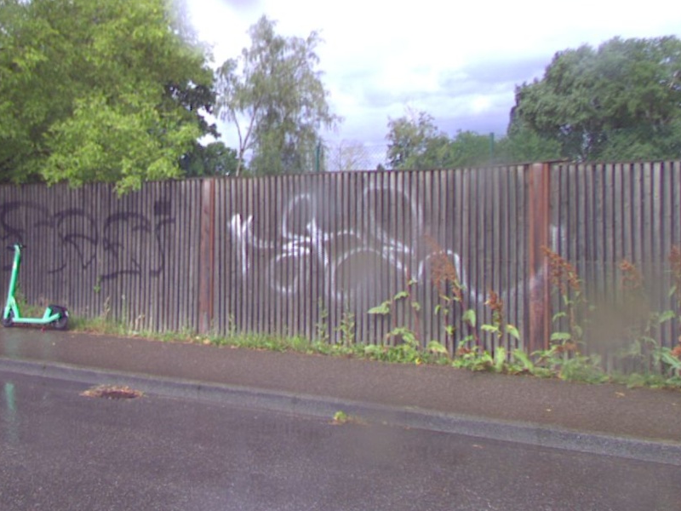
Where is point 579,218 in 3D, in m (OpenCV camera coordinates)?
(2.26, -0.37, 9.07)

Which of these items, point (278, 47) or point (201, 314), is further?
point (278, 47)

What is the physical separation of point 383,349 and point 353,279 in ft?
2.86

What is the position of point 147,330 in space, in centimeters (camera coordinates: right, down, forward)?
(-257, 98, 1121)

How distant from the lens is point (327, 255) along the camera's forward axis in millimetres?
10176

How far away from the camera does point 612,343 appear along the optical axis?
8975mm

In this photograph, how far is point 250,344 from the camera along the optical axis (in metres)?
10.2

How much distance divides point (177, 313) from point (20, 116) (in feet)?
13.3

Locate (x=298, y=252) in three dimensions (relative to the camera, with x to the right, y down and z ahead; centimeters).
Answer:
(-52, -3, 1032)

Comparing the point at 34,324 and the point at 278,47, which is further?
the point at 278,47

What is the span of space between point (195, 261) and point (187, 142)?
192 cm

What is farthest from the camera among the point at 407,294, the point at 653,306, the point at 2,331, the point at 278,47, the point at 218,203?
the point at 278,47

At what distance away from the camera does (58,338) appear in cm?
1092

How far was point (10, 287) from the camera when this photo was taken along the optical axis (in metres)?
11.3

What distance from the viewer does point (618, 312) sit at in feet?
29.4

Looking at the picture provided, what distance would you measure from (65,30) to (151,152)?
2.49 m

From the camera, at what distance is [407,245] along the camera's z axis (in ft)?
32.3

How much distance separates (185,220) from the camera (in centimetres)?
1095

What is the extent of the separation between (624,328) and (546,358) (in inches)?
52.1

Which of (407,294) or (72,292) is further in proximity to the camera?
(72,292)

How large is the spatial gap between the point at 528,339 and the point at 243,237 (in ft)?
11.4

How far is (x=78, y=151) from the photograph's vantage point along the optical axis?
11.8 m

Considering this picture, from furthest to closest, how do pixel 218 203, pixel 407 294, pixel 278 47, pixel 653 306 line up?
1. pixel 278 47
2. pixel 218 203
3. pixel 407 294
4. pixel 653 306
